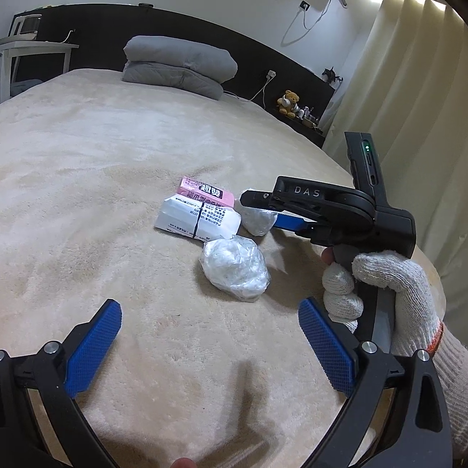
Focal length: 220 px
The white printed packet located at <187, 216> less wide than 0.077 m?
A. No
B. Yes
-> B.
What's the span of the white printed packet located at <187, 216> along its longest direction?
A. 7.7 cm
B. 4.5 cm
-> A.
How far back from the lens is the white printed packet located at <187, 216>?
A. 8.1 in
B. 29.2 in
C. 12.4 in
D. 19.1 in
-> A.
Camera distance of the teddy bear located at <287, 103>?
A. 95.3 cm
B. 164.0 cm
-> B.
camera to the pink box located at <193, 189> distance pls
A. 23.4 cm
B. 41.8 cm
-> A.
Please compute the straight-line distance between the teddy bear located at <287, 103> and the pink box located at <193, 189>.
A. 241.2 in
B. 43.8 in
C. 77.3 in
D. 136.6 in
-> C.
